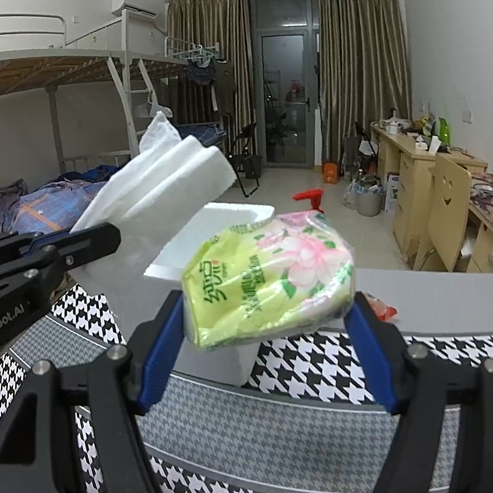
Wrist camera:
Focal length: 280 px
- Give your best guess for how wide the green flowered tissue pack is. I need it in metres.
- 0.069 m
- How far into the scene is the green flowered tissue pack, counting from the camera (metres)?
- 0.109 m
